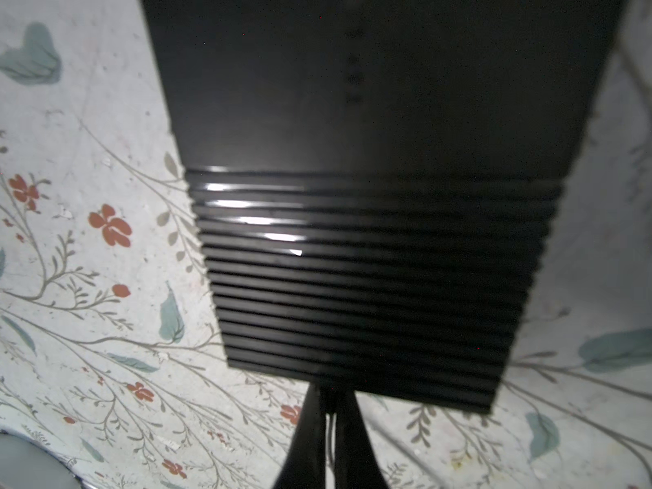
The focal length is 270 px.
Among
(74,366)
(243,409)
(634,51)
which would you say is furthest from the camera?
(74,366)

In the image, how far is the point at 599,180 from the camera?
60 mm

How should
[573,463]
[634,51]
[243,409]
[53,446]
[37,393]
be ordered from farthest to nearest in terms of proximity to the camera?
[53,446] → [37,393] → [243,409] → [573,463] → [634,51]

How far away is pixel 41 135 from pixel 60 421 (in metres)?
0.203

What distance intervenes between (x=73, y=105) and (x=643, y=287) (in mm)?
163

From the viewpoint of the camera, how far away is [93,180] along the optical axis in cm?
9.4

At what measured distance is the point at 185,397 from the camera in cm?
14.3

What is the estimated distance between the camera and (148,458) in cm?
18.9

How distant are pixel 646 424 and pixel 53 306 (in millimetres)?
236

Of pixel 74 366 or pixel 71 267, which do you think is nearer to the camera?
pixel 71 267

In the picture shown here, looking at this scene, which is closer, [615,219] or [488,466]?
[615,219]

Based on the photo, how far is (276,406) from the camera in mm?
128

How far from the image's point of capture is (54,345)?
151mm

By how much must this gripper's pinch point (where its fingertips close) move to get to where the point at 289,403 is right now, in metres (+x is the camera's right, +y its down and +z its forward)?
(-0.017, 0.018, 0.029)

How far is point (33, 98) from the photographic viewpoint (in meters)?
0.085

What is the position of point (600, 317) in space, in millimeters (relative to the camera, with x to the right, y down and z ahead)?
(75, 19, 74)

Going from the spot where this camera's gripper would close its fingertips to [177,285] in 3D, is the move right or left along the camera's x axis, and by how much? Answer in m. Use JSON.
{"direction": "left", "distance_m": 0.058}

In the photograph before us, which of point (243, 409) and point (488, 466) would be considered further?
point (243, 409)

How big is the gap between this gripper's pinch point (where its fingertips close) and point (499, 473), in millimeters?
82

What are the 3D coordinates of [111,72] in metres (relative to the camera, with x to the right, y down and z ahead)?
(-0.059, -0.044, 0.076)

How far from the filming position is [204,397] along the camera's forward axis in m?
0.139

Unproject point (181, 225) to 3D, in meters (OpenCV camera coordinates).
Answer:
(-0.049, -0.006, 0.094)

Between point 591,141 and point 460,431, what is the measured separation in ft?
0.333

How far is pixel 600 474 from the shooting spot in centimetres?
9.9

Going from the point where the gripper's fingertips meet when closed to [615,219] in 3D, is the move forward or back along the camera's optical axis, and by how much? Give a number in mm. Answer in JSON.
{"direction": "back", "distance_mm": 33}

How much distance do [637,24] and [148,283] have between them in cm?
15.0

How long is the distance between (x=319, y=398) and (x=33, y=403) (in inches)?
9.27
